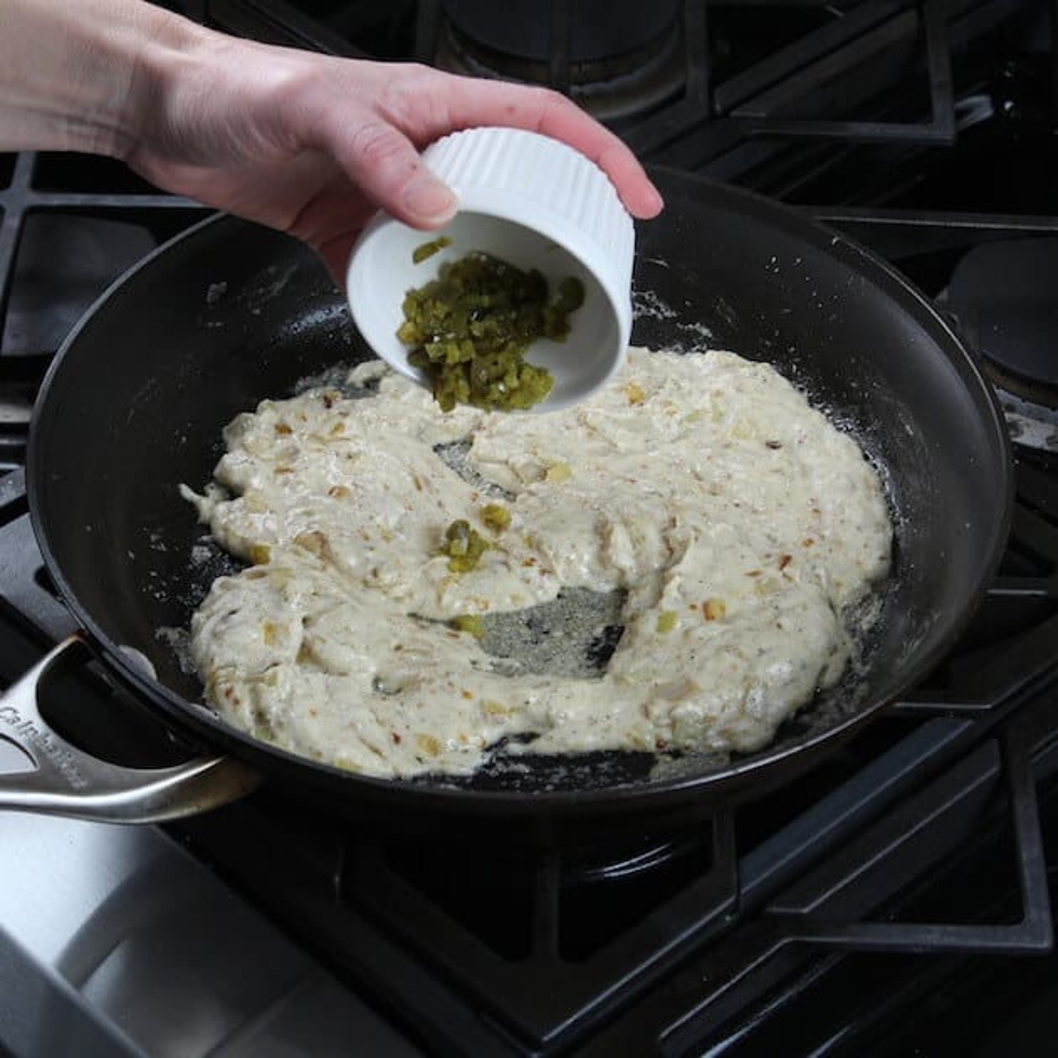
How far does the white ramekin lie from the point of view of this shot (millimeters)? Just the number.
Answer:
601
camera to the black frying pan distance pls
(in millimeters) Just the number.
Answer:
708
Is the surface at <882, 623> set back farther from the camera than the surface at <26, 321>?
Answer:
No
Compute the depth of the surface at <420, 466> in camera coordinates. (in millimeters) Just the number.
Answer:
658
How far does the surface at <882, 623> sit from the white ramekin near <521, 232> (millimeters)? Just the number.
Answer:
152
From the camera, how far is the surface at <397, 560> (millimeters)? Just the number.
Answer:
628
